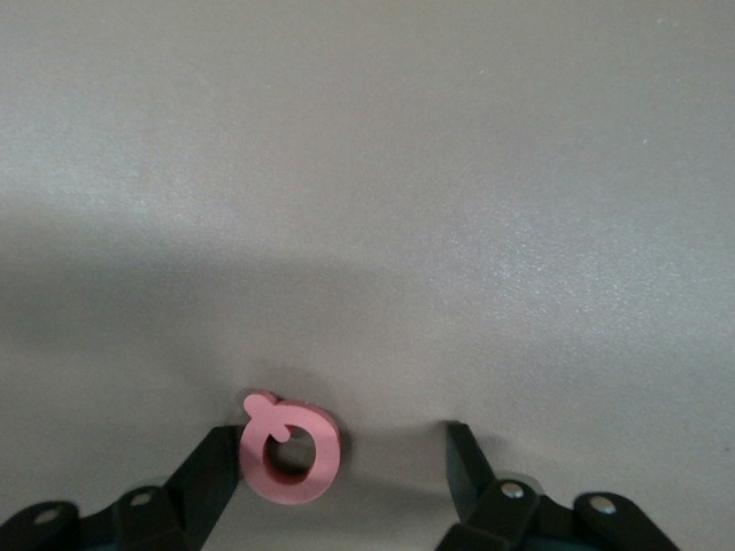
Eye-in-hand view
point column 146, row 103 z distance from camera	153 mm
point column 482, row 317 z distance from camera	150 mm
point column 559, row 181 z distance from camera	151 mm
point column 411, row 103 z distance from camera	152 mm
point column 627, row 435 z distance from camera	149 mm
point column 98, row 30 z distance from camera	153 mm
